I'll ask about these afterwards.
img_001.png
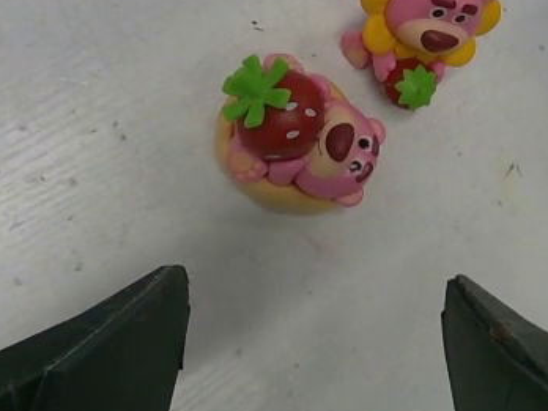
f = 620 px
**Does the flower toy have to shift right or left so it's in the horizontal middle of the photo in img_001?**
Left

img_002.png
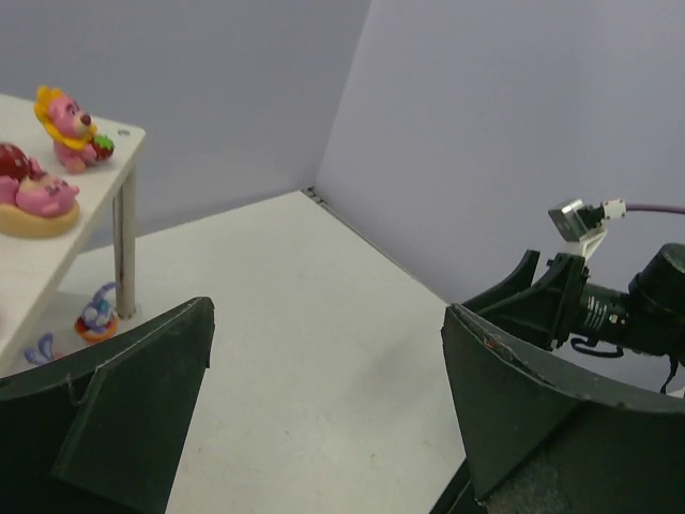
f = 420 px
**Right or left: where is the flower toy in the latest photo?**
Left

